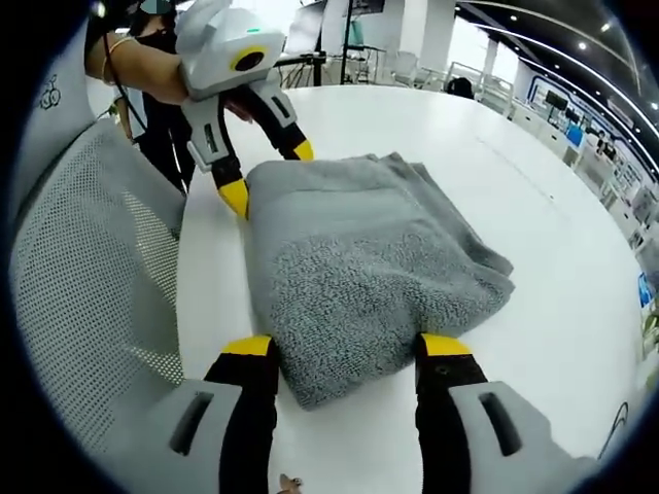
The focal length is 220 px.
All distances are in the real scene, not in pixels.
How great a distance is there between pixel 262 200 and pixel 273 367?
12.5 centimetres

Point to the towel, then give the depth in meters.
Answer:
(361, 257), 0.128 meters

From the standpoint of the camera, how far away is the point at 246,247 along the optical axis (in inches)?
7.03

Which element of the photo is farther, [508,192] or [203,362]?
[508,192]

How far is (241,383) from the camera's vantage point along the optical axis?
61mm

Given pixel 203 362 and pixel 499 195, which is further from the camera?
pixel 499 195

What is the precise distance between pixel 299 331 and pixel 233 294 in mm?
80

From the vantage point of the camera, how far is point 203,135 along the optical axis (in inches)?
5.28

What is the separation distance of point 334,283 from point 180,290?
138 mm

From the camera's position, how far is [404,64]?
96.33 inches

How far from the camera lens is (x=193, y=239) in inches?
7.10

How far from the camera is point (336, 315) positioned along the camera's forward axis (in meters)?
0.105

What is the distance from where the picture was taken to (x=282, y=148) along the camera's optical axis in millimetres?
196

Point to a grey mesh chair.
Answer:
(92, 279)

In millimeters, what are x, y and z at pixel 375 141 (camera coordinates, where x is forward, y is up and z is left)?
(313, 154, -52)

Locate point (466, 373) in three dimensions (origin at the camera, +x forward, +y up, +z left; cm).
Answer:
(6.4, -5.2, -4.9)

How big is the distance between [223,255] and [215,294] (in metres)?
0.038

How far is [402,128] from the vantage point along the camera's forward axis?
364mm

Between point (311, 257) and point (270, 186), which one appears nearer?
point (311, 257)
